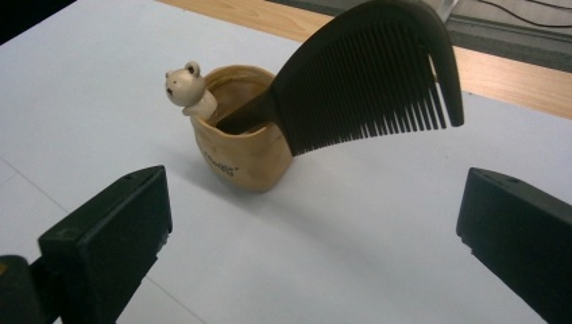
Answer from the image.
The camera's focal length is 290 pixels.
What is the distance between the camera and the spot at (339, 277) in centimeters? ~20.9 centimeters
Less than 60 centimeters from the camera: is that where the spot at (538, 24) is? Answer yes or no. no
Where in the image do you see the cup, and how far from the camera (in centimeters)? (240, 145), 19.5 centimeters
